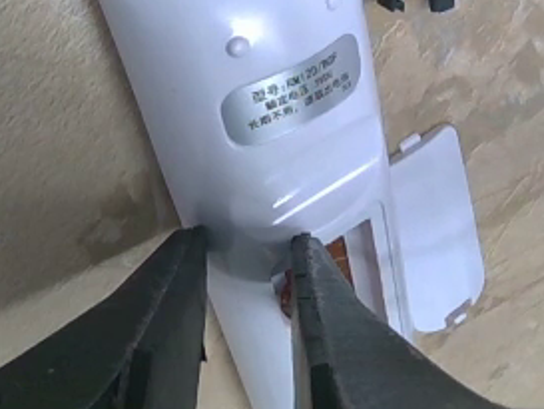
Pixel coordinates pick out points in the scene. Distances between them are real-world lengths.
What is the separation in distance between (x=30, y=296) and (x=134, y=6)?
0.206ft

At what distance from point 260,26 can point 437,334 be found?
0.148m

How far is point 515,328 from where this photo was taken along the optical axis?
26.8 cm

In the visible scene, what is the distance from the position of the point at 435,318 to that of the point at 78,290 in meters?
0.103

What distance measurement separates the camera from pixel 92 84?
133mm

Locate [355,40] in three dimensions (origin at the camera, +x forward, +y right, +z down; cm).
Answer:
(13.2, 1.4, -2.8)

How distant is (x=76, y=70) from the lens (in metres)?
0.129

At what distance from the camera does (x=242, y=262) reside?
0.490ft

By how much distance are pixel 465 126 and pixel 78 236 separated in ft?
0.331

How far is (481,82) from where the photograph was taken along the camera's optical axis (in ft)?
0.625

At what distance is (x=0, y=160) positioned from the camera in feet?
0.428

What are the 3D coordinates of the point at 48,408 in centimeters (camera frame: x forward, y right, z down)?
(7.4, -2.0, 1.8)

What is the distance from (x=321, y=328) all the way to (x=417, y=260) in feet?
0.338

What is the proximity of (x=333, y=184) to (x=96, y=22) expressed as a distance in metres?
0.052

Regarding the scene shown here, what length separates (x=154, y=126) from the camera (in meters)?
0.133

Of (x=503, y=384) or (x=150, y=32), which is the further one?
(x=503, y=384)

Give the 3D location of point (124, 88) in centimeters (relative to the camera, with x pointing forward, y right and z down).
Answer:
(13.6, -2.6, -2.0)

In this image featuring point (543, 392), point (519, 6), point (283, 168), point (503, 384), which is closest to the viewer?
point (283, 168)

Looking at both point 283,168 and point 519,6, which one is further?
point 519,6

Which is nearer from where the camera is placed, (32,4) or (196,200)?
(32,4)

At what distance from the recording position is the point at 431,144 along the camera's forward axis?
18.8 cm

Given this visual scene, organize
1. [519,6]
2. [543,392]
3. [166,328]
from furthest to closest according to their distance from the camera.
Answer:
1. [543,392]
2. [519,6]
3. [166,328]

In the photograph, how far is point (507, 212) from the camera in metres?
0.228
